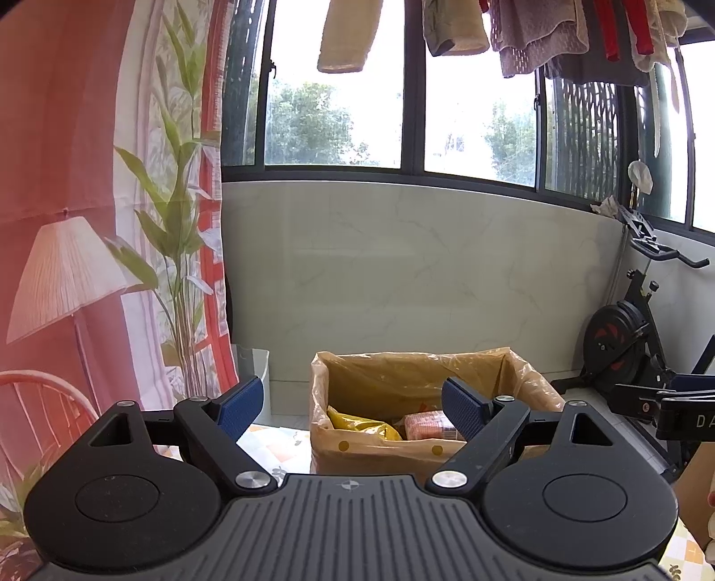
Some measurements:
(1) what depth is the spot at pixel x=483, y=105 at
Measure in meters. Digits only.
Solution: 1.43
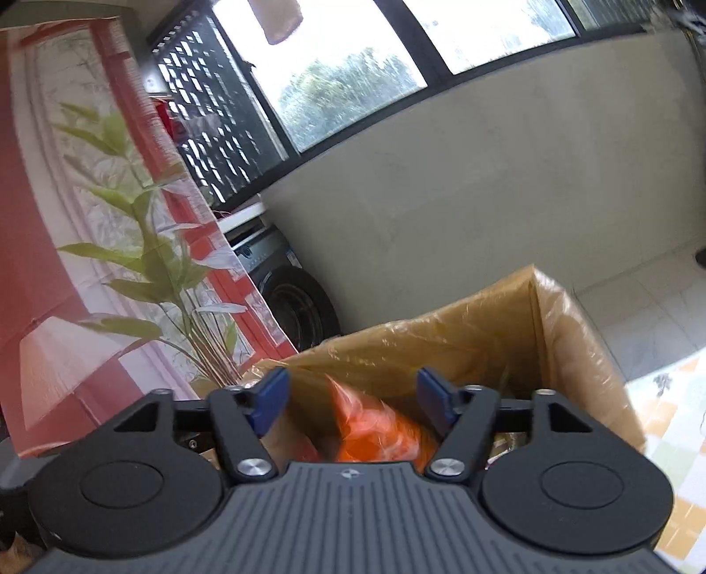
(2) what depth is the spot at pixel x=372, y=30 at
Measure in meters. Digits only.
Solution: 1.09
